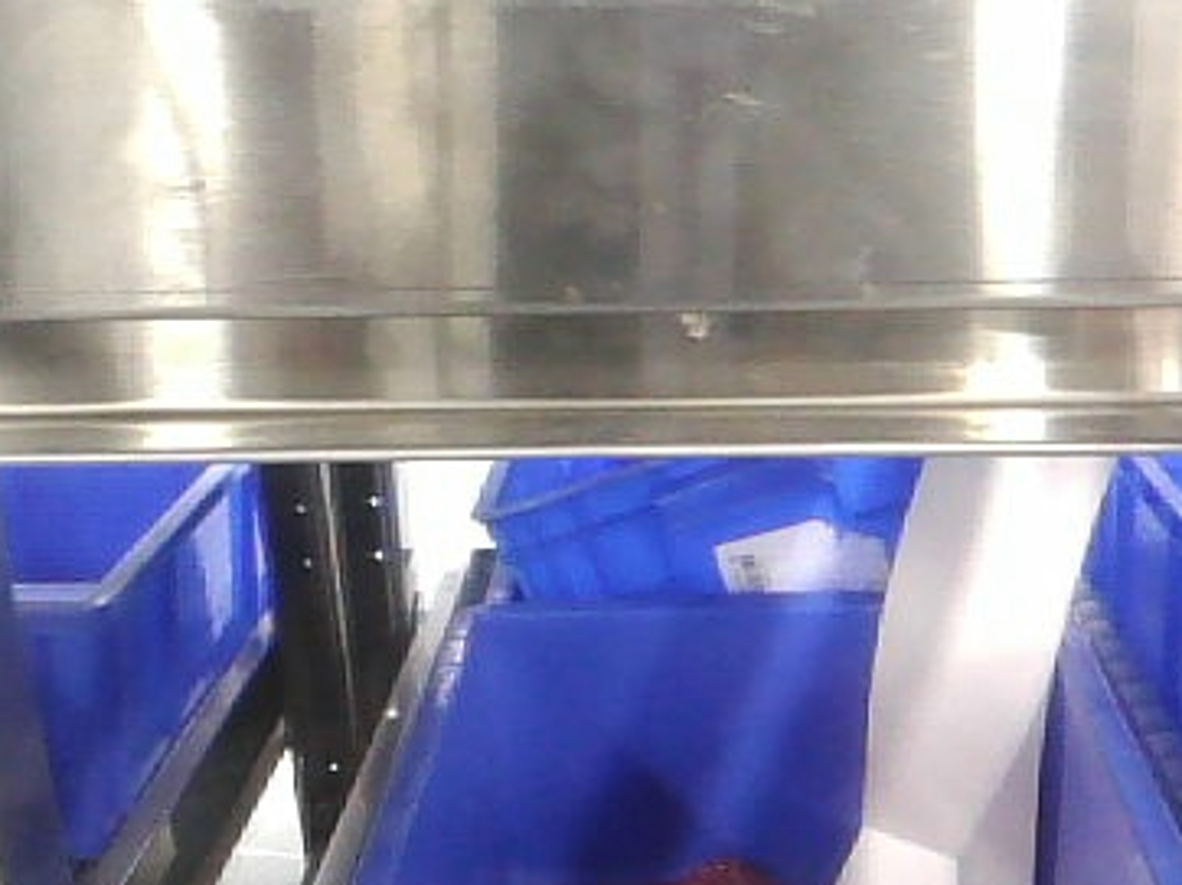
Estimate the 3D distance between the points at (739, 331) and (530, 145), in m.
0.068
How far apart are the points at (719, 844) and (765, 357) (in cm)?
66.3
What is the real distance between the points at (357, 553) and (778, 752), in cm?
46.9
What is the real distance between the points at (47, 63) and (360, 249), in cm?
6.8
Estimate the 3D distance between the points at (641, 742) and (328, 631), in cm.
43.4
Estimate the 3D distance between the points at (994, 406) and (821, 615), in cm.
59.5
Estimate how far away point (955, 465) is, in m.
0.920
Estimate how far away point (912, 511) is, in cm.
93.5
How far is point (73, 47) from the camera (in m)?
0.305
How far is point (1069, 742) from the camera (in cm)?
86.3
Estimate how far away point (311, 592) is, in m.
1.277
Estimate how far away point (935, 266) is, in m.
0.314
